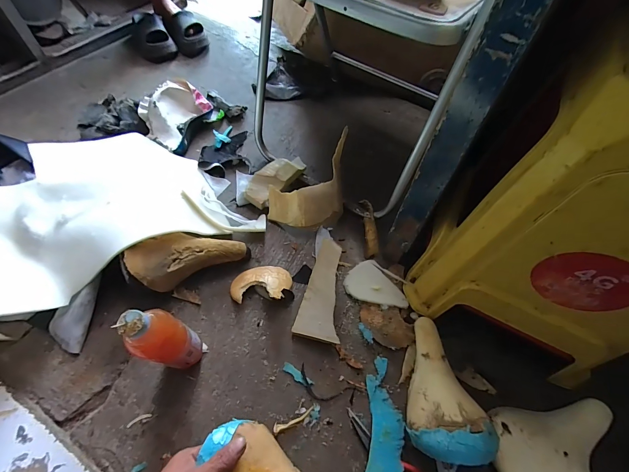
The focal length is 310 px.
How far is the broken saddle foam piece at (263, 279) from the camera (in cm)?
65.2
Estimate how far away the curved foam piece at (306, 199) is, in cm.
77.2
